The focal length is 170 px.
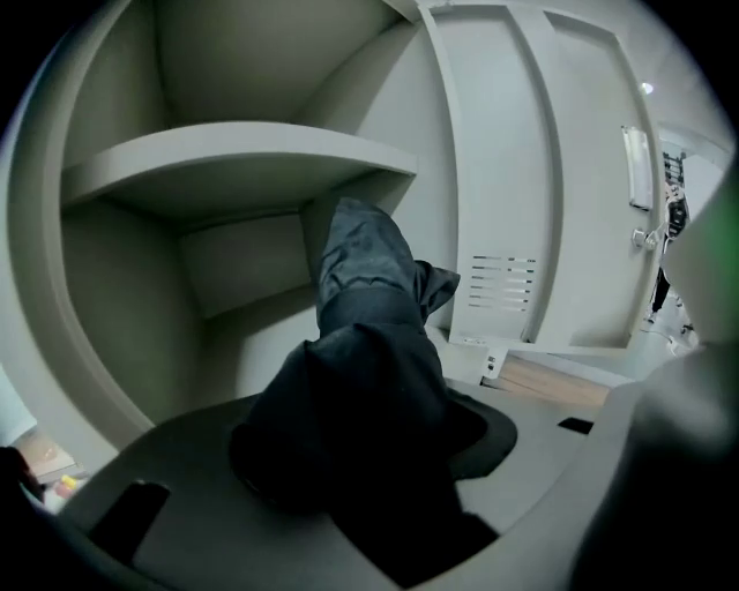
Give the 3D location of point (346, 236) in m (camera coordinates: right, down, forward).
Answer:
(-0.017, -0.042, 0.120)

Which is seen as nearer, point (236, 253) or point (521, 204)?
point (521, 204)

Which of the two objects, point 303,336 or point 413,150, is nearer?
point 413,150

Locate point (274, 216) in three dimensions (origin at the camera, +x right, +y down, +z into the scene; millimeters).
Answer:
(-237, -193, 374)

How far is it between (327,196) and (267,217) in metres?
0.177

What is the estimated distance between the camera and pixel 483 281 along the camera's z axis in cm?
16.4

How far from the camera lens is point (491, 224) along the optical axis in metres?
0.140

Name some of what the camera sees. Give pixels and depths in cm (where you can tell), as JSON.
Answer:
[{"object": "umbrella", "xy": [370, 369]}, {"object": "shelf", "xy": [231, 162], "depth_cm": 7.4}]

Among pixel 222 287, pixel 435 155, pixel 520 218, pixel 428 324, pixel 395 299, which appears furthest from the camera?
pixel 222 287

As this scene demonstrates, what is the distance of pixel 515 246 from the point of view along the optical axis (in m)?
0.136

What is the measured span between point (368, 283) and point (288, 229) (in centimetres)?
39.7

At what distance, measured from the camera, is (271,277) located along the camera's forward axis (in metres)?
0.405

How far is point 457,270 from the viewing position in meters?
0.158

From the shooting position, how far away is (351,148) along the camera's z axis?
4.33 inches

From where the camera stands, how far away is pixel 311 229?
386 millimetres

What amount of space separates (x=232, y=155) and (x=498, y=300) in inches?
9.71

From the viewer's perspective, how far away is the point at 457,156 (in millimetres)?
119

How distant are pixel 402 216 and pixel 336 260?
13.0 cm
